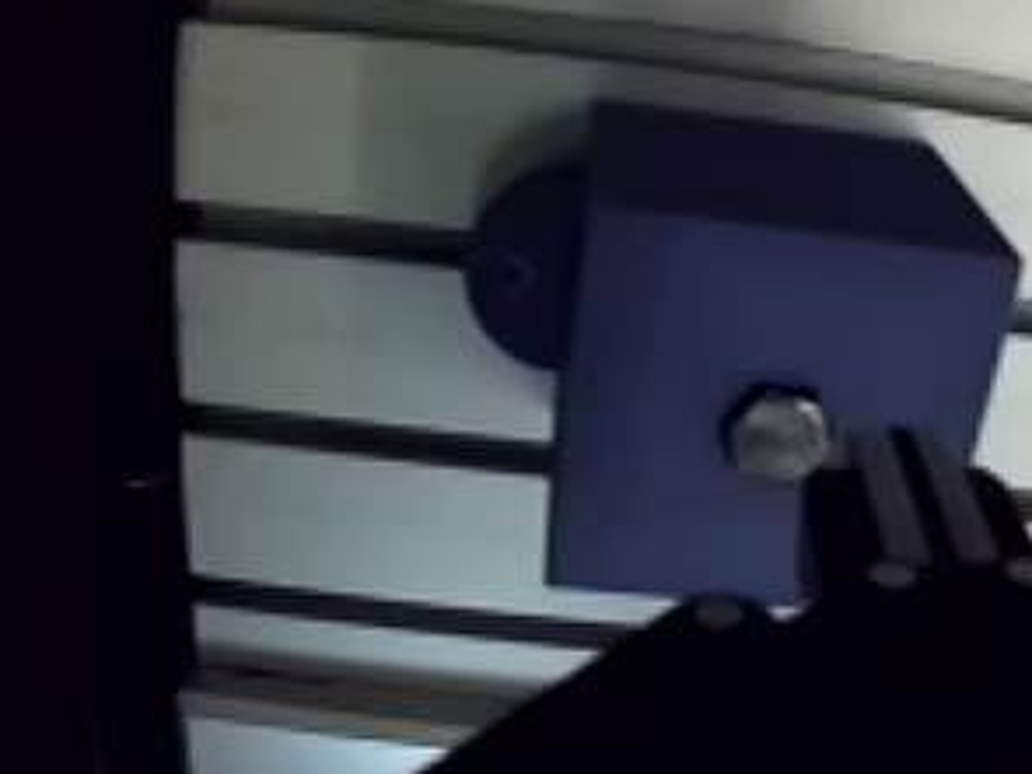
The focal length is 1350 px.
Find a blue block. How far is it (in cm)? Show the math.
Location: (795, 257)
Edges: (572, 341), (989, 393)
Size in pixels = √((989 - 572)² + (393 - 341)²) = 420 px
Real size ≈ 7.4 cm
Depth = focal length · real size / size in pixels = 1350 · 7.4 / 420 = 23.8 cm
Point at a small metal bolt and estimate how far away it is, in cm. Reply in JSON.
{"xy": [778, 432], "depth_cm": 23.3}
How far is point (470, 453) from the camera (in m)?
0.321
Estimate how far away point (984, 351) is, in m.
0.231
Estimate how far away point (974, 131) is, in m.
0.287
